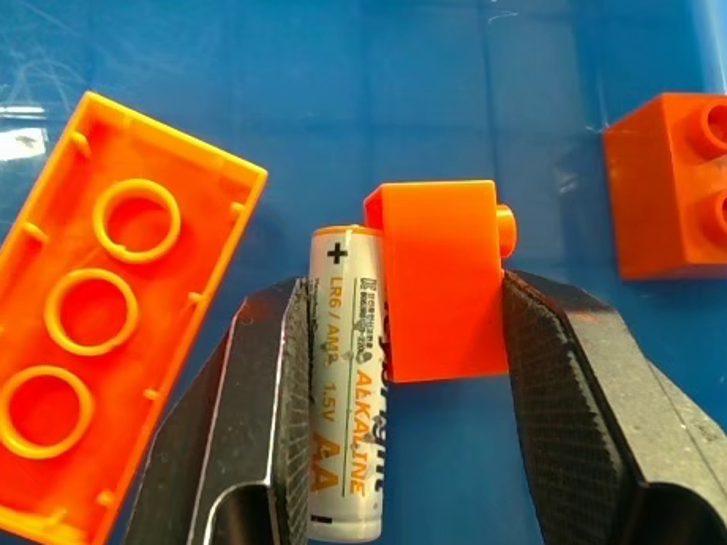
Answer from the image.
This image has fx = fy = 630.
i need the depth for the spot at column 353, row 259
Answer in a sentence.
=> The distance from the camera to the spot at column 353, row 259 comes out to 9.6 centimetres.
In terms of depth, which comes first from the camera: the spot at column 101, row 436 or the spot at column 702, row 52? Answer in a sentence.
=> When the spot at column 101, row 436 and the spot at column 702, row 52 are compared by distance to the camera, the closer is the spot at column 101, row 436.
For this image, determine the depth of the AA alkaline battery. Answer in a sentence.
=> The AA alkaline battery appears at a camera distance of 9.3 centimetres.
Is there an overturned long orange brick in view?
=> yep
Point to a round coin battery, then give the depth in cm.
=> I can't tell, because I don't see any round coin battery.
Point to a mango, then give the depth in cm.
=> There isn't a mango in this view.
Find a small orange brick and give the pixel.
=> column 441, row 280
